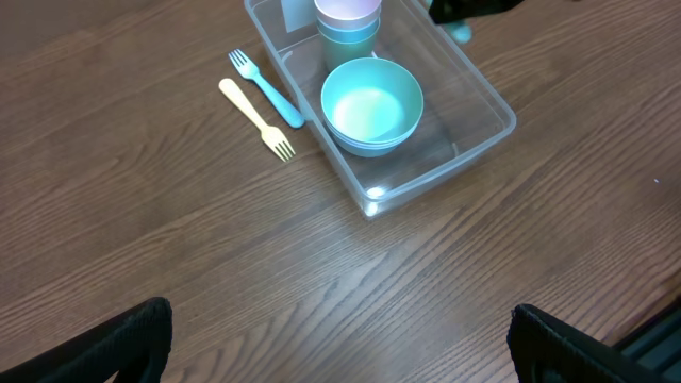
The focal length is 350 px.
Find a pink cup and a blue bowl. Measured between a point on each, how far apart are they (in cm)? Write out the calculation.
Pink cup: at (351, 15), depth ~ 37.7 cm
Blue bowl: at (338, 35), depth ~ 39.6 cm
Gap in the image plane ~ 2.0 cm
Depth gap = 39.6 - 37.7 = 1.9 cm
Distance = sqrt(gap in the image plane**2 + depth gap**2) = sqrt(2.0**2 + 1.9**2) = 2.8 cm
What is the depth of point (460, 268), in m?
0.40
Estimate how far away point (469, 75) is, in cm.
38.0
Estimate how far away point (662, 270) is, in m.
0.39
